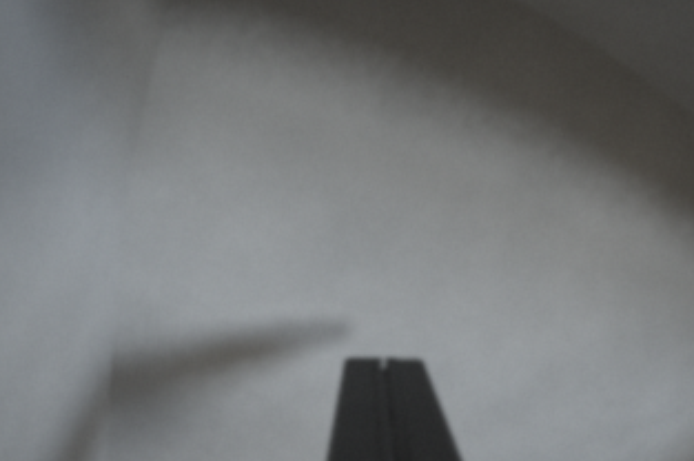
Fingers closer to point (x=633, y=351) or the bin located at (x=369, y=198)?
bin located at (x=369, y=198)
Before approaching point (x=111, y=200), how far must I move horizontally and vertically to be lined up in centimeters?
left by 4.8 / up by 3.0
find the forward offset of point (x=111, y=200) from the fingertips along the tool axis
Measure in centimeters.
0.6
